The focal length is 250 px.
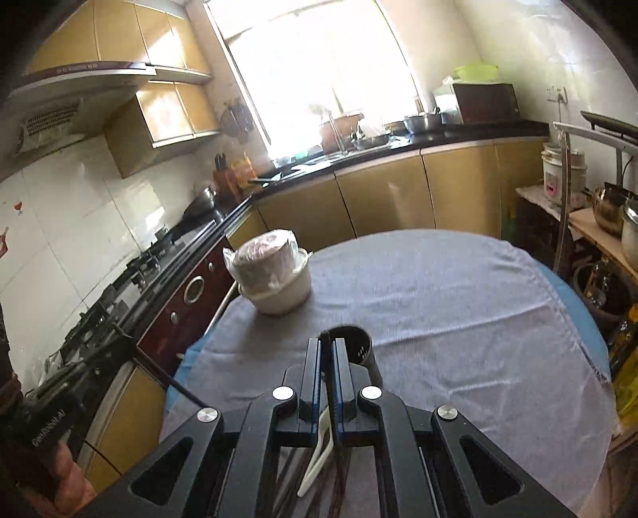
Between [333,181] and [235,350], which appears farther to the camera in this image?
[333,181]

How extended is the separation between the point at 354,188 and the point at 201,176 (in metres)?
1.231

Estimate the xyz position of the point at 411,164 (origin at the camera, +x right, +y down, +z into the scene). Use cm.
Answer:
(40.6, -53.6, 98.9)

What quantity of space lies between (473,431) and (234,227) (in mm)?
1028

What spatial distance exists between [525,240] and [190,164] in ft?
7.378

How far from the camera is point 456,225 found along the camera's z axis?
113.3 cm

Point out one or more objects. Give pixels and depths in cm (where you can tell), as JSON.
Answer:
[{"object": "black holder cup", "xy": [359, 347], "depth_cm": 30.6}, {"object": "white plastic spoon", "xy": [317, 454], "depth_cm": 26.6}, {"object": "thin black utensil", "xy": [326, 339]}]

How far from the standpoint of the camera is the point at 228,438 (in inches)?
2.43

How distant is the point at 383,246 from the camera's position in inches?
25.13

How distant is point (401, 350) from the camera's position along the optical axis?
0.369 metres

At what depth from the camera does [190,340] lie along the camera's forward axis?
0.601m

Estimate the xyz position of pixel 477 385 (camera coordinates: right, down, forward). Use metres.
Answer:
(0.212, 0.144, 0.267)

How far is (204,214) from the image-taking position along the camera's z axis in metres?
1.336

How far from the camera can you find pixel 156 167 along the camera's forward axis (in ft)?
3.775

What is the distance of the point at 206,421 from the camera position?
0.060 m

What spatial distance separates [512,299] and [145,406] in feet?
2.596

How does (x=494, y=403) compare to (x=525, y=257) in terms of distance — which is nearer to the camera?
(x=494, y=403)
